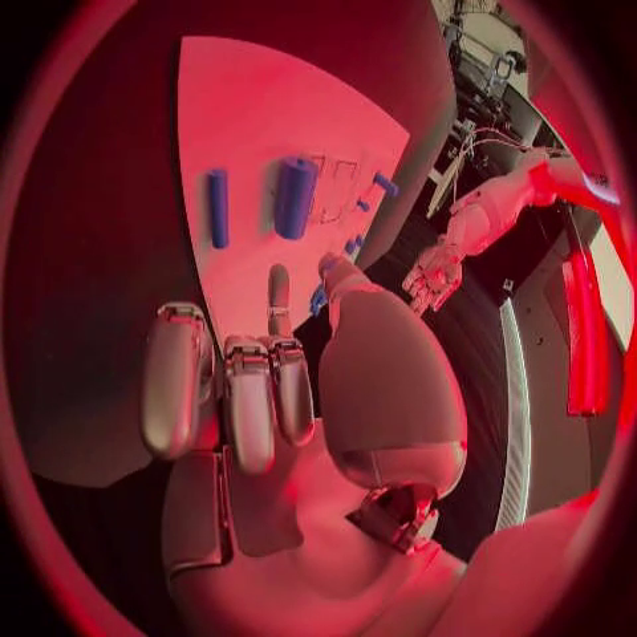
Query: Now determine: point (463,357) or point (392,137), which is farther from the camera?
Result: point (463,357)
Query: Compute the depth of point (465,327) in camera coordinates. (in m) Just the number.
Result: 1.377
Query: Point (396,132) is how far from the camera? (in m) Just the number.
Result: 0.219
